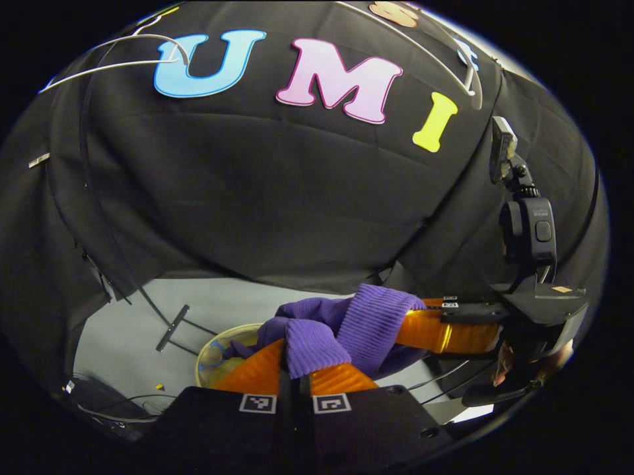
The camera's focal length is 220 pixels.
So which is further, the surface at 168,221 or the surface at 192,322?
Farther: the surface at 192,322
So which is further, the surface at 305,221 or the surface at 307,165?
Farther: the surface at 305,221
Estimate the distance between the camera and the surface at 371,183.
Roughly 74cm from the viewpoint.
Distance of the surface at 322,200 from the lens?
75cm from the camera.
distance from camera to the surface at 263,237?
Looks like 82cm.
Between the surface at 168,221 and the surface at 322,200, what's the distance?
Close to 61cm.
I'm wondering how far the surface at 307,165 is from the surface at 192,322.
Straight line: 93cm.
